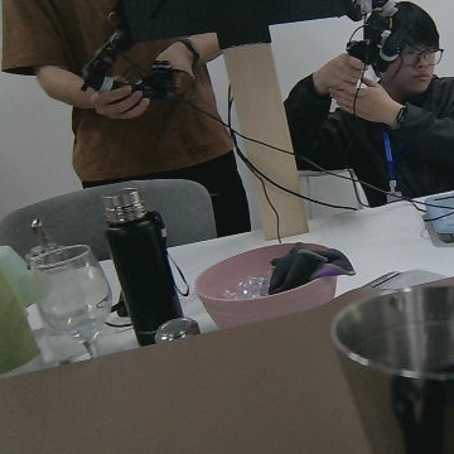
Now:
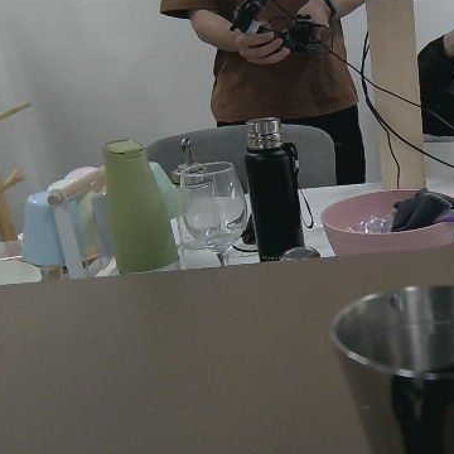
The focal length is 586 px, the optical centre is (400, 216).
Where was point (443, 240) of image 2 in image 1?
[322, 296]
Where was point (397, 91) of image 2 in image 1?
[267, 140]
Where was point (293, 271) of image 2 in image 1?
[169, 354]
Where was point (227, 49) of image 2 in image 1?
[83, 107]
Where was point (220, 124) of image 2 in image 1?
[85, 184]
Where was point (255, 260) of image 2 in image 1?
[130, 338]
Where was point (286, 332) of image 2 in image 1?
[158, 430]
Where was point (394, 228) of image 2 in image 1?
[271, 290]
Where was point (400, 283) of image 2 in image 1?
[276, 355]
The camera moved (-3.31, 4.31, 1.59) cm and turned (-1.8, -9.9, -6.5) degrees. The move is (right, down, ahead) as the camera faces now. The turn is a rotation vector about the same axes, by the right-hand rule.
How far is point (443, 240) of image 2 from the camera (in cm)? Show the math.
In image 1: (322, 296)
Lens distortion: small
Without the rotation = (322, 296) rotated by (1.8, 9.9, 6.5) degrees = (416, 273)
Shift in y = 273 - 240 = 33 px
Pixels from centre = 273 - 216 = 57 px
Depth = (focal length * move down - pixels from centre * move ahead) / shift = (586 * 4.31 - 57 * 1.59) / 33 = (2525.66 - 90.63) / 33 = 2435.03 / 33 = 73.8 cm
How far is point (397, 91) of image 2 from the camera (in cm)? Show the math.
In image 1: (267, 140)
Lens distortion: small
Without the rotation = (267, 140) rotated by (1.8, 9.9, 6.5) degrees = (380, 114)
Shift in y = 114 - 91 = 23 px
Pixels from centre = 114 - 216 = -102 px
Depth = (focal length * move down - pixels from centre * move ahead) / shift = (586 * 4.31 - (-102) * 1.59) / 23 = (2525.66 - (-162.18)) / 23 = 2687.84 / 23 = 116.9 cm
